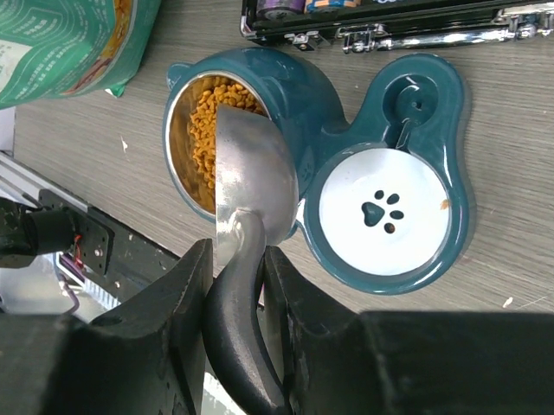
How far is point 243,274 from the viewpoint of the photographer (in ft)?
0.380

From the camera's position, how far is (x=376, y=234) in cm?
28.2

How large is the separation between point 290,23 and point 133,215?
305mm

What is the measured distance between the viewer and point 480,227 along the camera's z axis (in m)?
0.265

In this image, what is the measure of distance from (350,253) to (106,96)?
381mm

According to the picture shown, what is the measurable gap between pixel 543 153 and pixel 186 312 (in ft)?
0.824

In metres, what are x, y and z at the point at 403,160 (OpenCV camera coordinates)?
(0.085, -0.032, 0.263)

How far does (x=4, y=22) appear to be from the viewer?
0.197 metres

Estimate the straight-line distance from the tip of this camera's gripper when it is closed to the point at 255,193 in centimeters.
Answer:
3.0

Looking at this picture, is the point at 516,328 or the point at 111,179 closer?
the point at 516,328

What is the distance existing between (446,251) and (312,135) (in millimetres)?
118

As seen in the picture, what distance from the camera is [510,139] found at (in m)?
0.252

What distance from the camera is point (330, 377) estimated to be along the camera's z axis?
52 millimetres

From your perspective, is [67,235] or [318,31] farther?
[67,235]

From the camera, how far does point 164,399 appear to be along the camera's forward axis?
6.2 centimetres

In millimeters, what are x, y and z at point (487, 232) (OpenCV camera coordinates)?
(140, 17, 263)

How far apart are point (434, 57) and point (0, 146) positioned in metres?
0.782

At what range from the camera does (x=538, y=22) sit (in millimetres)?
212

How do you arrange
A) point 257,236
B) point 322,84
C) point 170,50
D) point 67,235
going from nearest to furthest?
point 257,236 < point 322,84 < point 170,50 < point 67,235

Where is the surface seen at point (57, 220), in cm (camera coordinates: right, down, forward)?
(-30.9, 1.8, 49.8)

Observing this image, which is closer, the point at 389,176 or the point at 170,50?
the point at 389,176

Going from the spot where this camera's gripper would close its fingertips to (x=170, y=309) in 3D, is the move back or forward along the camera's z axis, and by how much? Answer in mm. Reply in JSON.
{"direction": "back", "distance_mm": 68}

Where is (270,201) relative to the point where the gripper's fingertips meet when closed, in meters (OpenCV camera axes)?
(0.013, -0.020, 0.020)

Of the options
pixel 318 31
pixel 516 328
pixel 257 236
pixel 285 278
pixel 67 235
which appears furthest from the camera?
pixel 67 235

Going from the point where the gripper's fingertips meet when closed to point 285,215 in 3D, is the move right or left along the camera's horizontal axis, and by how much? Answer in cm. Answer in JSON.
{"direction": "right", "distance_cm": 2.0}

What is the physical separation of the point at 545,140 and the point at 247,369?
0.244m

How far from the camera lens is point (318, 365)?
0.170 ft
